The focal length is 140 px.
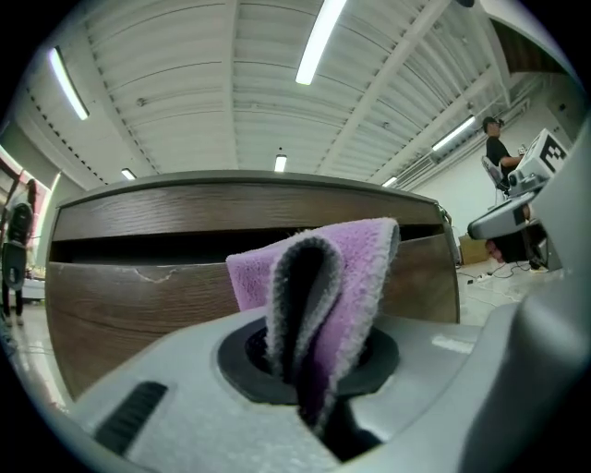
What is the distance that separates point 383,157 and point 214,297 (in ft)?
13.44

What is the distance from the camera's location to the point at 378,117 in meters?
1.91

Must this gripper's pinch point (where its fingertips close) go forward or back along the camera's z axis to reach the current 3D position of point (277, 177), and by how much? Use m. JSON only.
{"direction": "forward", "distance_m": 0.035}

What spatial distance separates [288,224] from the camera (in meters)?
0.14

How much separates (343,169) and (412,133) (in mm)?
1853

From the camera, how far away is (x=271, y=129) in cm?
205.9

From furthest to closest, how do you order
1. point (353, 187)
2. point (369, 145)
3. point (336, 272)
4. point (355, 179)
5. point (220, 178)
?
point (355, 179) > point (369, 145) > point (353, 187) > point (220, 178) > point (336, 272)

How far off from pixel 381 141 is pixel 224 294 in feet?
11.89

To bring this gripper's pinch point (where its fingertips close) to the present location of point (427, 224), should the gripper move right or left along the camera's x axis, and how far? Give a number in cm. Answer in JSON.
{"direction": "right", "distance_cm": 24.4}

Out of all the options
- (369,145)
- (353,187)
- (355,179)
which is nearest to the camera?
(353,187)

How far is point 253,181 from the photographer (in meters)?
0.14

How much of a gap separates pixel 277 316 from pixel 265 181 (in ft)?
0.41

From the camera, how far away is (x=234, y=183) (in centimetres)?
13.2

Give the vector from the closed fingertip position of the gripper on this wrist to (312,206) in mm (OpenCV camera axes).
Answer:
(6, -81, 41)

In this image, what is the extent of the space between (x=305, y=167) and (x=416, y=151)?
2980mm

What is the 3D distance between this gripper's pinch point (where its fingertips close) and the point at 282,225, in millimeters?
68

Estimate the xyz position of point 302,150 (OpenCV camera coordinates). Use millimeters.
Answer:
(58, -1672, 2626)

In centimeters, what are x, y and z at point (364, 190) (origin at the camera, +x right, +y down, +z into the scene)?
(9.1, -5.8, 18.3)

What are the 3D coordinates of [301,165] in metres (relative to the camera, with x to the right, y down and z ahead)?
(0.045, -1.539, 3.083)

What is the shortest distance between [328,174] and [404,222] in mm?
3676

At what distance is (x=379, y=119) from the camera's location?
194.1 centimetres

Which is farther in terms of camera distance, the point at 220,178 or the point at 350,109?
the point at 350,109

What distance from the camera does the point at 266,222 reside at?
0.428 ft

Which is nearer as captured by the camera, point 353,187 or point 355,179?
point 353,187

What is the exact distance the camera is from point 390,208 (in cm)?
19.1

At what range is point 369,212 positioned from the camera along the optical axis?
0.17 metres

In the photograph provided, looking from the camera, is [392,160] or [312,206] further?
[392,160]
